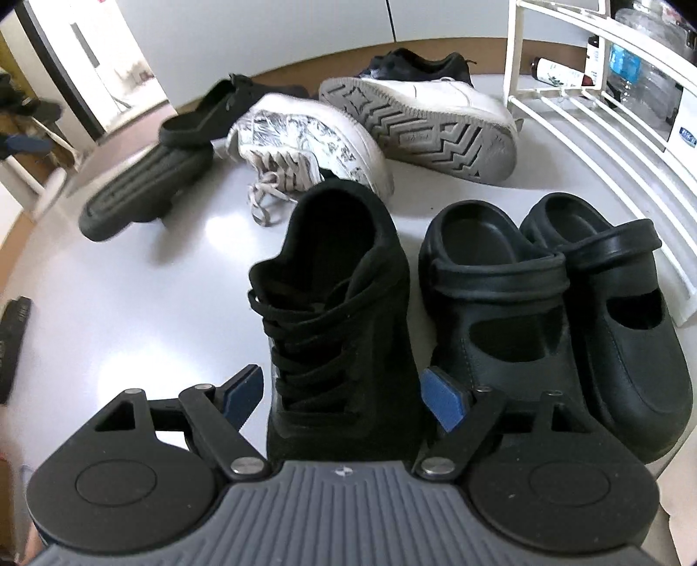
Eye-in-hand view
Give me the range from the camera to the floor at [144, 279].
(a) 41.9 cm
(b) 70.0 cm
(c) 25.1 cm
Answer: (a) 41.9 cm
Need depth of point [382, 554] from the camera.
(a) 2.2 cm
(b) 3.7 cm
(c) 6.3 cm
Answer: (b) 3.7 cm
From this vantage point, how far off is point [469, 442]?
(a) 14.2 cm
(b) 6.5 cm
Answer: (b) 6.5 cm
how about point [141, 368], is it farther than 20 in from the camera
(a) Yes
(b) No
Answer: (b) No
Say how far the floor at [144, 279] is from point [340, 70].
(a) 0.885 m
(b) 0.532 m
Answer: (b) 0.532 m
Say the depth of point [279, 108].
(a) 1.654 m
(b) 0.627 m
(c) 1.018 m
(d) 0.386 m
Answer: (d) 0.386 m
